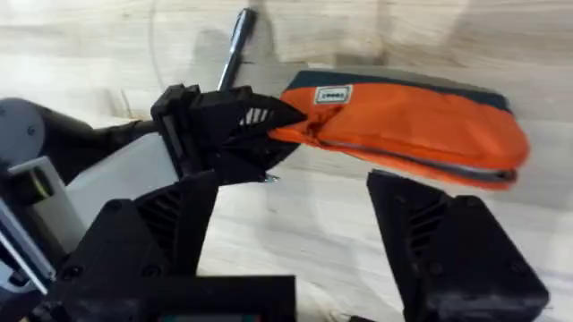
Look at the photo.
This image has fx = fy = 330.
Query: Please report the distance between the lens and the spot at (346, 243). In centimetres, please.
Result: around 44.9cm
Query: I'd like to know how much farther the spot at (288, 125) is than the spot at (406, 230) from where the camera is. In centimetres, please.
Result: around 17.0cm
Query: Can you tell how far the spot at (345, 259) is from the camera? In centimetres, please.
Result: around 46.3cm
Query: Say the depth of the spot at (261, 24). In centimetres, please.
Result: around 35.6cm
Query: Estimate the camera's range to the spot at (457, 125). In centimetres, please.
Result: around 24.9cm
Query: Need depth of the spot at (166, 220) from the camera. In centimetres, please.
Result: around 14.1cm
